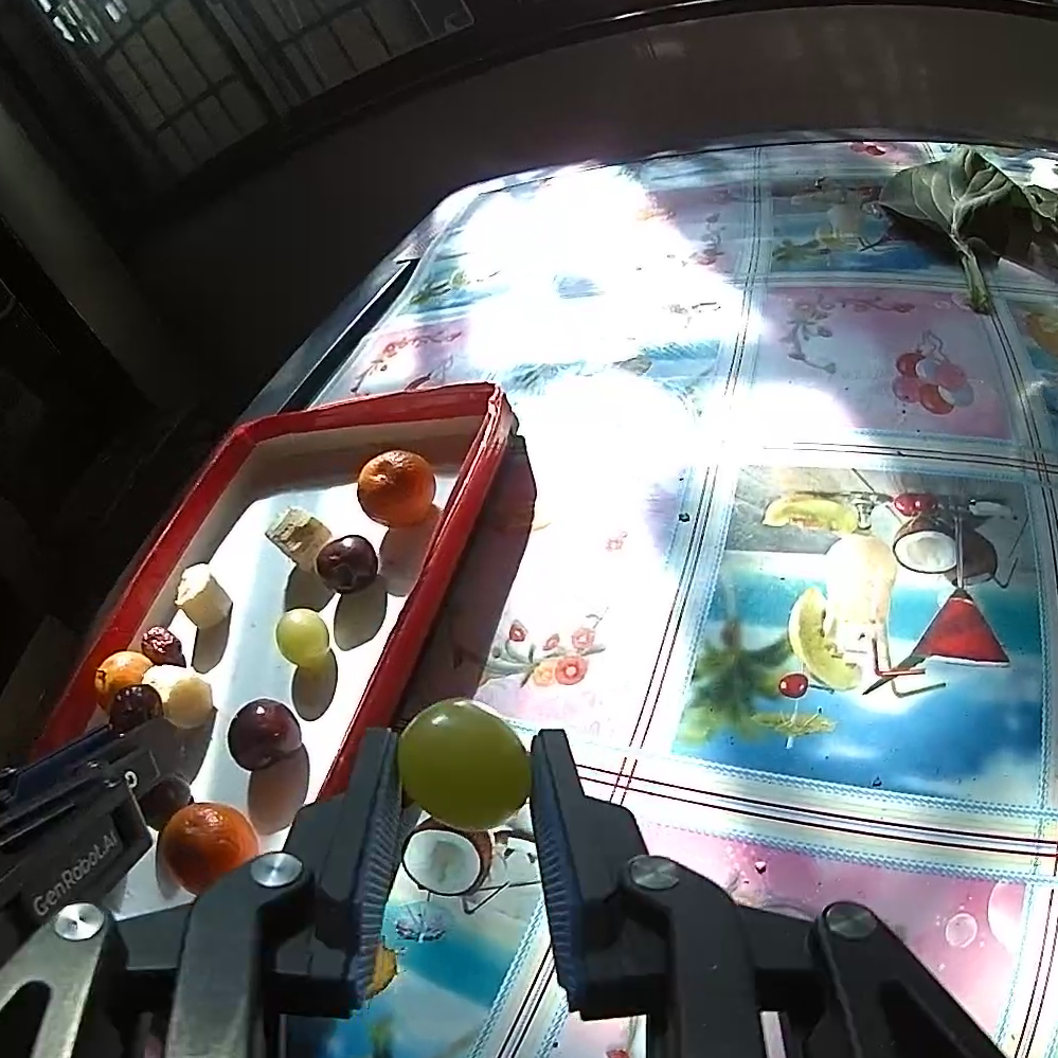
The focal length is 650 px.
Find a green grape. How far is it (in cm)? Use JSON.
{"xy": [465, 764], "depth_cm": 11.4}
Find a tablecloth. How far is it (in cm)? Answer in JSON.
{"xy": [892, 631], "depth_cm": 17.7}
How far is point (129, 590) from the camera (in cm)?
34.4
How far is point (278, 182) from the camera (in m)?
1.329
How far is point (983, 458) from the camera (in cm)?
19.2
